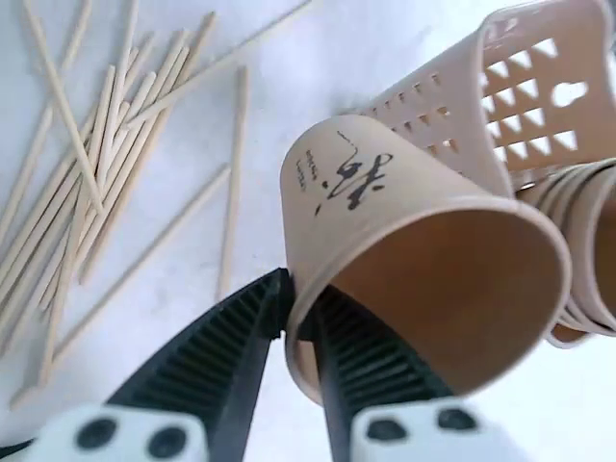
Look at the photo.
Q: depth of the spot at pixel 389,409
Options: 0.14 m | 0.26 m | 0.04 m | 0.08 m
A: 0.08 m
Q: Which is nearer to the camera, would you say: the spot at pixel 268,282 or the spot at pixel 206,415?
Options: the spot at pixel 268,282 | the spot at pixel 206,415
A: the spot at pixel 206,415
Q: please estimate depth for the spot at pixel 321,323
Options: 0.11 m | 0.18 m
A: 0.11 m
